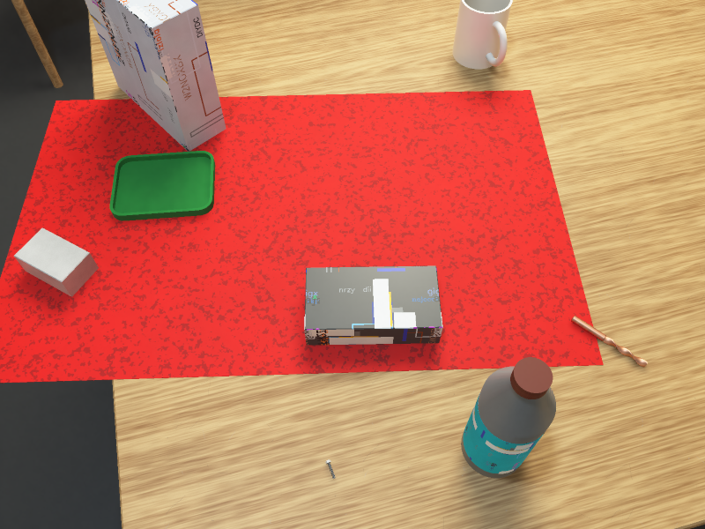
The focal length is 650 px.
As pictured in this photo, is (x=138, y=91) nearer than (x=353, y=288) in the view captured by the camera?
No

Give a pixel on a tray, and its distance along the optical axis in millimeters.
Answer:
[163,185], 830 millimeters

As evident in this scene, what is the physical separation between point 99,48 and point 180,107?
278mm

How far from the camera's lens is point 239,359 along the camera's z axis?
700 millimetres

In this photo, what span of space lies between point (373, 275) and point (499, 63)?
398 millimetres

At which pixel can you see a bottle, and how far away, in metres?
(509,418), 0.524 metres

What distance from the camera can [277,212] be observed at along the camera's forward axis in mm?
810

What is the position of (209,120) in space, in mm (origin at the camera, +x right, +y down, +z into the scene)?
(-188, -190, 854)

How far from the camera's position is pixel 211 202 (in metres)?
0.805

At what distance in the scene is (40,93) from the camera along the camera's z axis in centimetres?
199.0

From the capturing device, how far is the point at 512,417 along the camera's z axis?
20.56 inches

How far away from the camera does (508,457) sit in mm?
574

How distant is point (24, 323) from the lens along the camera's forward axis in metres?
0.724

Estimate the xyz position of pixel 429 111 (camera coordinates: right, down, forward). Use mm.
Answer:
(108, -214, 907)

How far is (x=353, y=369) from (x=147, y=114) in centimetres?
48.0

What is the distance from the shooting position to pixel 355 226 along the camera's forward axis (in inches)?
31.41

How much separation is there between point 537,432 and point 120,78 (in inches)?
28.35

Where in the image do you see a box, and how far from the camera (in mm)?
(162, 63), 744 mm

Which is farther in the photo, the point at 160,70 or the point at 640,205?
the point at 640,205

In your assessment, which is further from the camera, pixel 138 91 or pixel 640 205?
pixel 138 91
